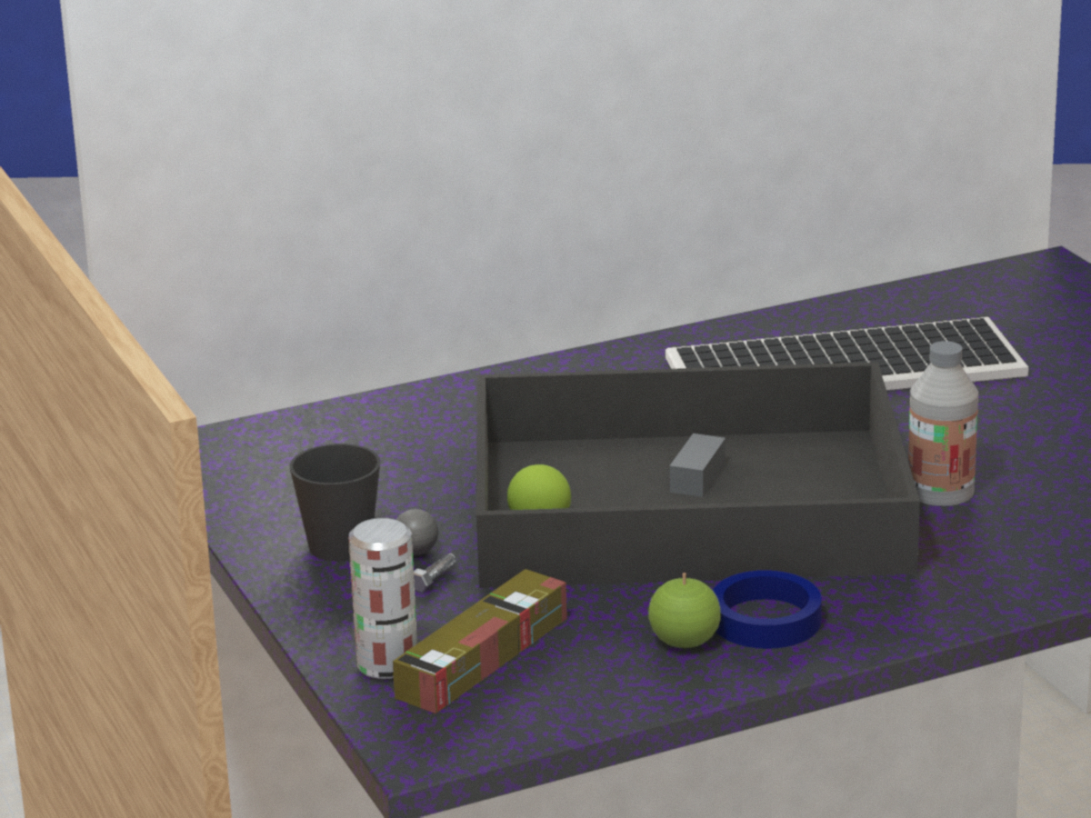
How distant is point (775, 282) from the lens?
317.2cm

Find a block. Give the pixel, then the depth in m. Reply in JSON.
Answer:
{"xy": [697, 464], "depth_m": 2.711}

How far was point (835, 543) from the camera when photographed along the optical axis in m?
2.56

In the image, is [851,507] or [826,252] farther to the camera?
[826,252]

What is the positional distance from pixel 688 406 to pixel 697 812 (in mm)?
788

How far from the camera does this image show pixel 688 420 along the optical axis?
9.267ft

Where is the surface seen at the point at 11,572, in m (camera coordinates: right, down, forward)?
(-0.526, 0.161, 2.776)

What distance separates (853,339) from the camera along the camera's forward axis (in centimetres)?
300.7

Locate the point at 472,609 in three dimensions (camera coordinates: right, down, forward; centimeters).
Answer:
(-6.4, 17.5, 245.7)

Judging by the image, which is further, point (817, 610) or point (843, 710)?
point (843, 710)

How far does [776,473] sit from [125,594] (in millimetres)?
731

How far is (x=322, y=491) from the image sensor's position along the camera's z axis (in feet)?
8.46

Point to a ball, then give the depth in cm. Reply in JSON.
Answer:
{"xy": [420, 530], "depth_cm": 260.4}

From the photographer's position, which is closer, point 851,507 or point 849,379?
point 851,507

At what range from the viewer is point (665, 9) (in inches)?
117.16

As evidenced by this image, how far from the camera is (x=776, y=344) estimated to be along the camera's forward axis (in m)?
2.99

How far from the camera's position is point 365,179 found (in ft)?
9.54

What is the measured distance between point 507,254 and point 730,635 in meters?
0.69

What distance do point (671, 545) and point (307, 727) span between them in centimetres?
74.1
